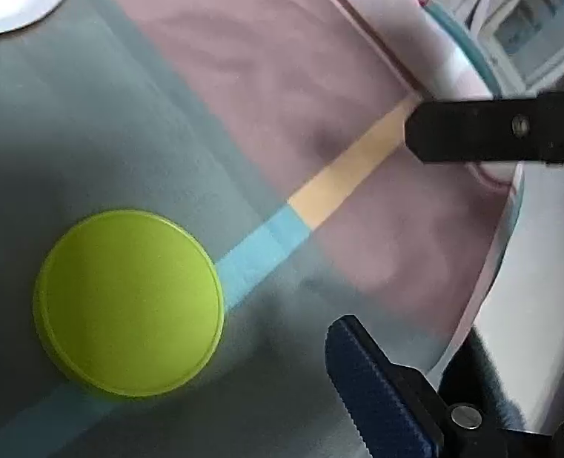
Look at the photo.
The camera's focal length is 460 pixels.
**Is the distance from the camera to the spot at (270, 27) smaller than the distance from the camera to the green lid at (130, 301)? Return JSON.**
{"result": false}

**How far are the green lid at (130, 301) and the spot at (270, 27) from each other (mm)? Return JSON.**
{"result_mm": 152}

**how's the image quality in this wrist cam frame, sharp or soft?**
It's a bit soft and grainy, with fairly dim, muted lighting.

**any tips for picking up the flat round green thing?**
Grip it gently by its rim from opposite sides or one edge, and avoid dragging the fabric underneath.

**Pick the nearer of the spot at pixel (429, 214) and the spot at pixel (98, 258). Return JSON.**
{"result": "spot at pixel (98, 258)"}

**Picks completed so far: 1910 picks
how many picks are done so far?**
1910 picks have been completed so far.

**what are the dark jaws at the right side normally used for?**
Gripping and picking up objects

